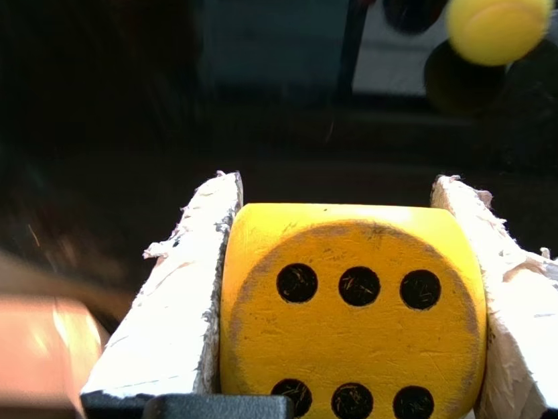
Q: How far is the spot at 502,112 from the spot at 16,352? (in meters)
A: 0.482
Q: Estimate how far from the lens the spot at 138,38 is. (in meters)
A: 0.338
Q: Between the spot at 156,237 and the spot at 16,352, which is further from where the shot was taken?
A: spot at 16,352
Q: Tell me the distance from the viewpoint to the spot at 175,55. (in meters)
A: 0.332
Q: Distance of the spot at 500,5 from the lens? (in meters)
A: 0.275
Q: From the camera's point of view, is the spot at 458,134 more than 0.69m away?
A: No
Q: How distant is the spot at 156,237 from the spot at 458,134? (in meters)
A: 0.218
